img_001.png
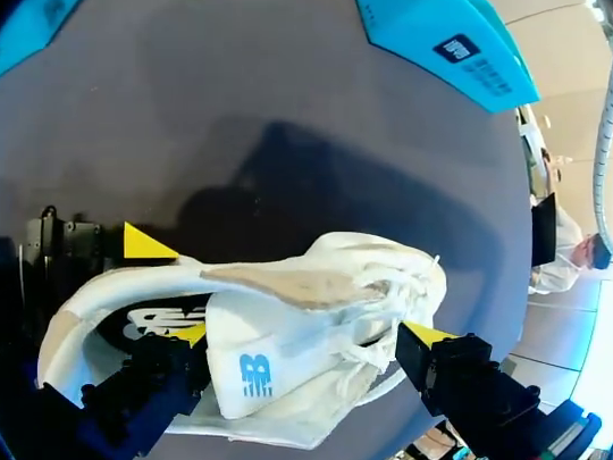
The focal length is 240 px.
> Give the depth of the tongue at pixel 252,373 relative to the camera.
8.2 cm.
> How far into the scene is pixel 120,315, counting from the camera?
9.5 cm.
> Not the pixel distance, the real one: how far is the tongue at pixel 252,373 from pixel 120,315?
8.2 cm.
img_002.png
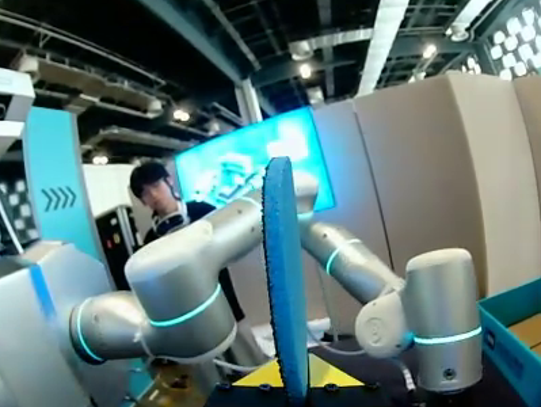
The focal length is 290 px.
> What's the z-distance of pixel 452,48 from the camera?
439.9 cm.
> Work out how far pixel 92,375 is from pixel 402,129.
195.9 cm.
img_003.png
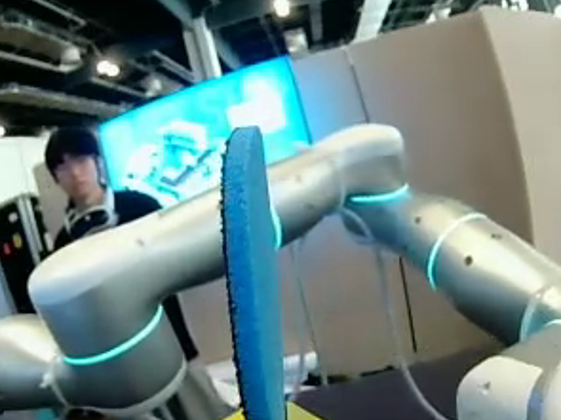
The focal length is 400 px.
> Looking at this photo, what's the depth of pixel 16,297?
219.8 cm.
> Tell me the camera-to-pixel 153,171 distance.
188.8 cm.
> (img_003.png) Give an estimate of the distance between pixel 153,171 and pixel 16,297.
138.7 cm.
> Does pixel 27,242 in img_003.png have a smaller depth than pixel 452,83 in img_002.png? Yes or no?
No.
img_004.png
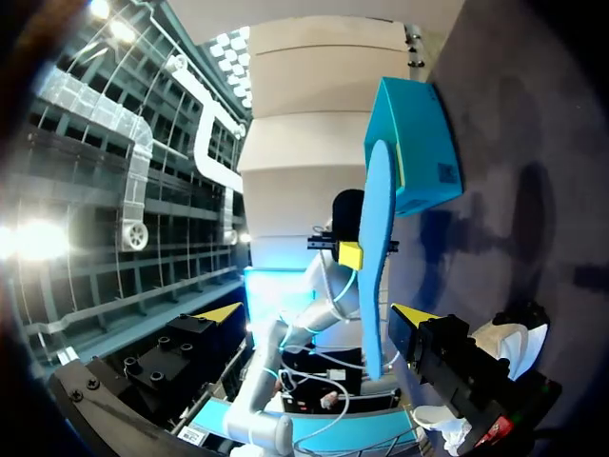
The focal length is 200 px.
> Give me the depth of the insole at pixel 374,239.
16.8 cm.
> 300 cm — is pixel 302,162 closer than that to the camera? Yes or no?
Yes.
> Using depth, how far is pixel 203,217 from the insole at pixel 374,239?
639.1 cm.
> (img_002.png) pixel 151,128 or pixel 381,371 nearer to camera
Pixel 381,371.
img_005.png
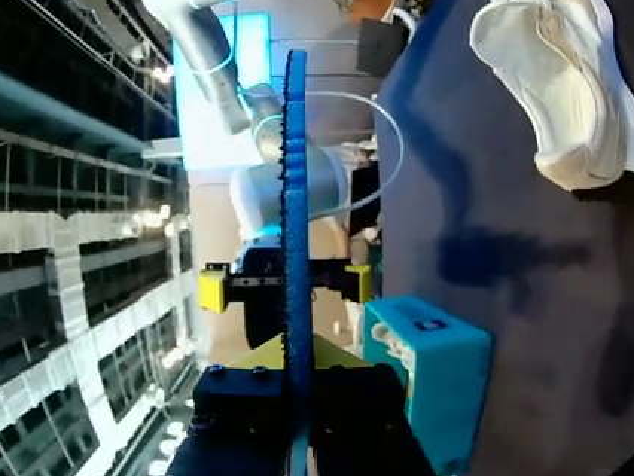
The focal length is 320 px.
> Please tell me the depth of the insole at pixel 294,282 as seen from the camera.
8.5 cm.
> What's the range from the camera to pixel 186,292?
670.9 cm.
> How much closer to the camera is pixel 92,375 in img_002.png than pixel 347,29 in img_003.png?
588.3 cm.
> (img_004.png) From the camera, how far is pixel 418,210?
54.0 cm.
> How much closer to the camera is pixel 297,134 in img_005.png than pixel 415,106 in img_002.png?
152.8 cm.
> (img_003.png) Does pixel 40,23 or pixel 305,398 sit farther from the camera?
Pixel 40,23.
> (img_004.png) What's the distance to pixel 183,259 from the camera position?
478.1 cm.
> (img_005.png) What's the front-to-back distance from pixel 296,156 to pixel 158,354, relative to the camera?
610.5 cm.
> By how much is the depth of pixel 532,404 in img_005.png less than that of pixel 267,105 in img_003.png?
138.9 cm.
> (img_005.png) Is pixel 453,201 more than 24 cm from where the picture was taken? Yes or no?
Yes.
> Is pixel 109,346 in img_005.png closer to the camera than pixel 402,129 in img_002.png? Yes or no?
No.
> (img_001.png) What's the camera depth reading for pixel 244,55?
17.0 cm.
